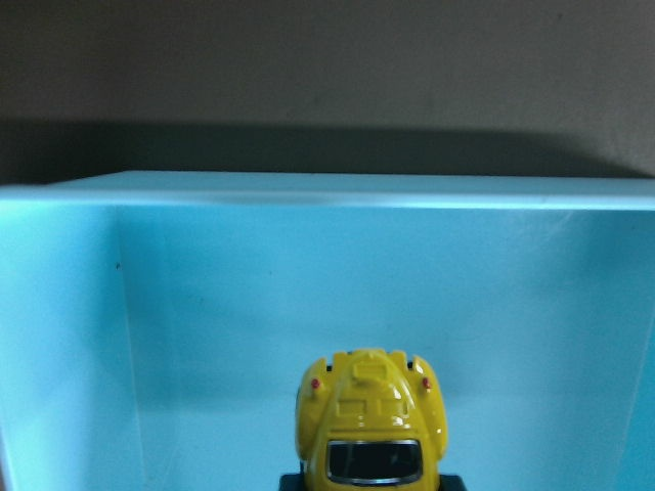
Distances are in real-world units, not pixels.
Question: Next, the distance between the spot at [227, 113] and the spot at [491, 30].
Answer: 13.4 cm.

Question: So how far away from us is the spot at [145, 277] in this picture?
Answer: 25.1 cm.

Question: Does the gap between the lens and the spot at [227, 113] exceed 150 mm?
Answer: Yes.

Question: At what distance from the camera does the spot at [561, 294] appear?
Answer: 26.9 cm.

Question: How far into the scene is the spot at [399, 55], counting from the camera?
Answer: 22.9 cm.

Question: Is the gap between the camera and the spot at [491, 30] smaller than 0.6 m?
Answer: Yes.

